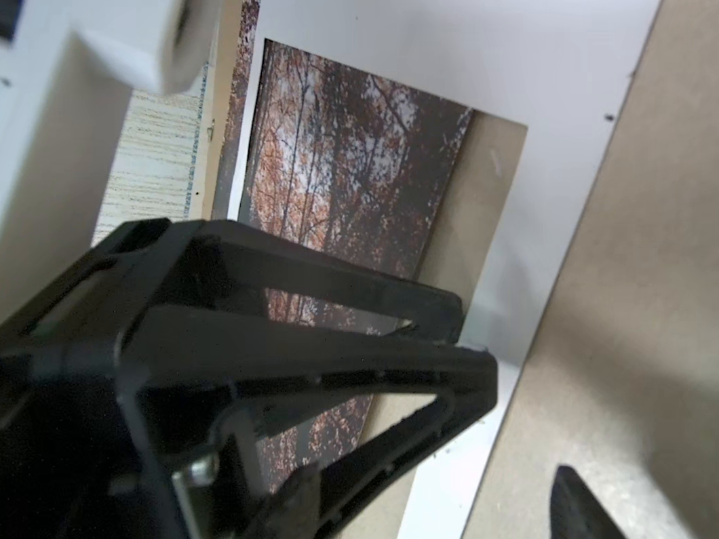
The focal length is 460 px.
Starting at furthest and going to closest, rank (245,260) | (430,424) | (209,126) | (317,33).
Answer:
(209,126) → (317,33) → (245,260) → (430,424)

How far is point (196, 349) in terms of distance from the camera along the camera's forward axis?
10.0 cm

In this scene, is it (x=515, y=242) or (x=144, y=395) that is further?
(x=515, y=242)

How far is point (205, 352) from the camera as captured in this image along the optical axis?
10.0cm

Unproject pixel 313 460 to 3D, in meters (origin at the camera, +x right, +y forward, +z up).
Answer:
(-0.021, 0.243, -0.088)

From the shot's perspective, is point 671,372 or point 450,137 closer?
point 671,372

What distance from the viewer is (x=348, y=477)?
12.4cm

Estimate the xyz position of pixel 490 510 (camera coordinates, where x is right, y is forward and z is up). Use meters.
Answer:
(0.040, 0.139, -0.068)

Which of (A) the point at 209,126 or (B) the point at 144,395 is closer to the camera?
(B) the point at 144,395

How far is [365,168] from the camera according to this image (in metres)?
0.20

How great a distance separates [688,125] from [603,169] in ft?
0.07

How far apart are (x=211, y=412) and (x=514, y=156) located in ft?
0.33

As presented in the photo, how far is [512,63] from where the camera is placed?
12.9cm

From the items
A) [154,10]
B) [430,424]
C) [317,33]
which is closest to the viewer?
[154,10]

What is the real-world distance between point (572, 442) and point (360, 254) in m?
0.12

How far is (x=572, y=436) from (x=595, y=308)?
0.03m

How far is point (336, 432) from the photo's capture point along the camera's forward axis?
0.723 feet

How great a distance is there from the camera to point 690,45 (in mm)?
85

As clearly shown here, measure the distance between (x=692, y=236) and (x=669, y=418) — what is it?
3.7 centimetres

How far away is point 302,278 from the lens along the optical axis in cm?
14.7

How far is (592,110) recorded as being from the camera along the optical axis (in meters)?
0.11

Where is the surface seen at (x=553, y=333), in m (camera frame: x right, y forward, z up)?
(0.053, 0.119, -0.016)

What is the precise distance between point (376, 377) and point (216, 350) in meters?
0.04
